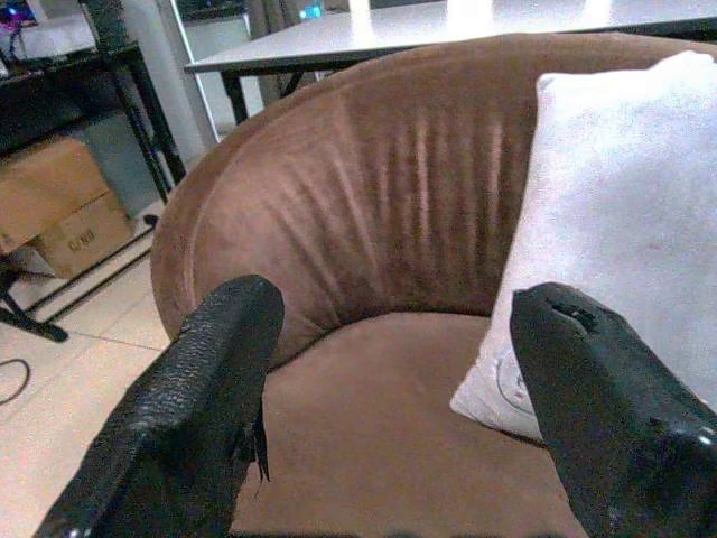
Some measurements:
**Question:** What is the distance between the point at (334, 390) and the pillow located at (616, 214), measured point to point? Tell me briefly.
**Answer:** Approximately 39 centimeters.

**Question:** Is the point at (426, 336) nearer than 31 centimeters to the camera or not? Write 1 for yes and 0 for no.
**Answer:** 0

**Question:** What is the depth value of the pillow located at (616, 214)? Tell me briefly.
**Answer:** About 42 centimeters from the camera.

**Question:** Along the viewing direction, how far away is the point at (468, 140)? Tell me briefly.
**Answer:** 63 centimeters or so.

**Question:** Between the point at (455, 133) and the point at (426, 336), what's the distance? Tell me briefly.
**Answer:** Roughly 29 centimeters in a straight line.

